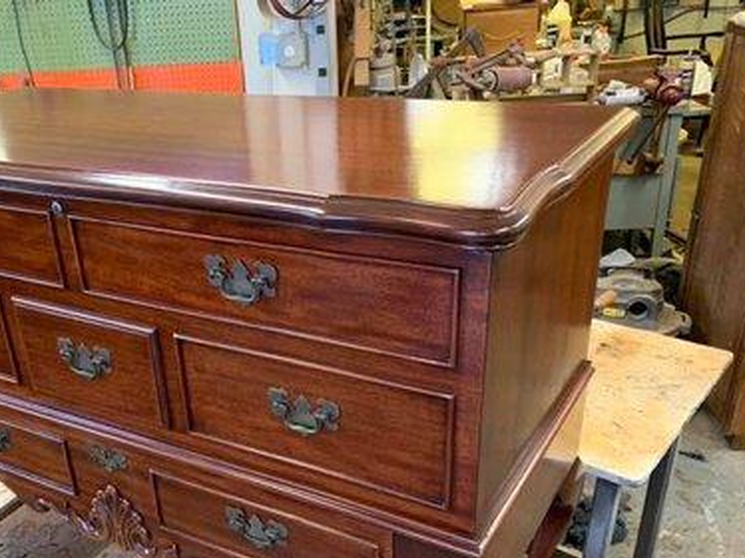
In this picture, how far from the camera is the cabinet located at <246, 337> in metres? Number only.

1.51

